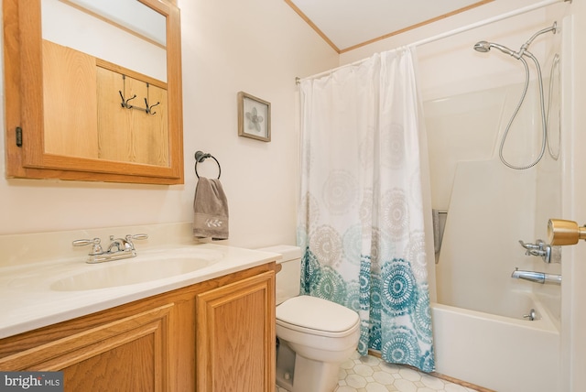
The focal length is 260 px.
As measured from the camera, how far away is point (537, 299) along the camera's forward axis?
162cm

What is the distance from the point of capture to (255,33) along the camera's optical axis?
1.68m

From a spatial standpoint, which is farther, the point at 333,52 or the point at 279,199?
the point at 333,52

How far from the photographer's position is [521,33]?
1.82 metres

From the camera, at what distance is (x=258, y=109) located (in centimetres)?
168

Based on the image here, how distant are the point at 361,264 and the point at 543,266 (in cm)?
111

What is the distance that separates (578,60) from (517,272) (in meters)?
1.09

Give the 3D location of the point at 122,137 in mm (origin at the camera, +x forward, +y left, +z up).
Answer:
(1064, 699, 238)

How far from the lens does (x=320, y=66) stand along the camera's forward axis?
2287mm

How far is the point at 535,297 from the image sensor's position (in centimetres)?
167

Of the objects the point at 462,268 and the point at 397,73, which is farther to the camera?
the point at 462,268

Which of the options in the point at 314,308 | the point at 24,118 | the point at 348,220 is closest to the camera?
the point at 24,118

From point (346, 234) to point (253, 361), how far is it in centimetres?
103

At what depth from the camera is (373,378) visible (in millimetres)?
1503

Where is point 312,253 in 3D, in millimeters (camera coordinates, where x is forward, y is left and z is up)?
(1934, -146, -426)

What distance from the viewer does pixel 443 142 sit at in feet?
6.83

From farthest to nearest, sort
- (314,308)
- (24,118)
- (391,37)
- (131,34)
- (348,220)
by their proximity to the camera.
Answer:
(391,37), (348,220), (314,308), (131,34), (24,118)

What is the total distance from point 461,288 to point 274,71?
6.84ft

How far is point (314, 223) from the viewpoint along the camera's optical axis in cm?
192

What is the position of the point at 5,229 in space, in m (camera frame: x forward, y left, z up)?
(0.82, 0.90, -0.10)

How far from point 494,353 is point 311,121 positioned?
69.8 inches

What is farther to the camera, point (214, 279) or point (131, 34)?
point (131, 34)

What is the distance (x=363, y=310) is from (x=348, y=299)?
120 millimetres
